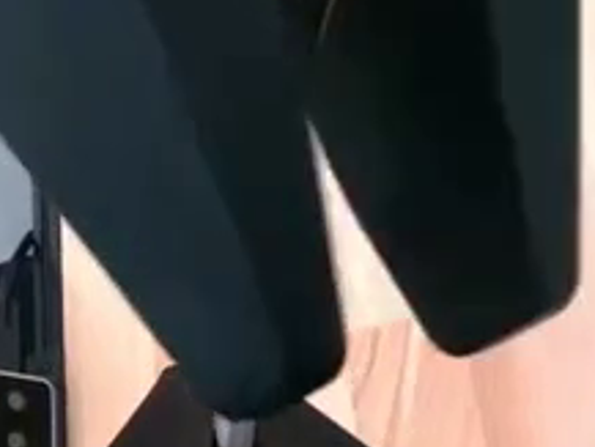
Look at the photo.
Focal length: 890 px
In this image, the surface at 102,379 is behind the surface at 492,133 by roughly 33.8 centimetres.
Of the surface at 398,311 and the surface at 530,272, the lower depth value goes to the surface at 530,272.
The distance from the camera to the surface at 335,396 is 34.1 centimetres.
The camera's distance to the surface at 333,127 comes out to 8.2 centimetres.
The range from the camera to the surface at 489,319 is 7.0 centimetres.
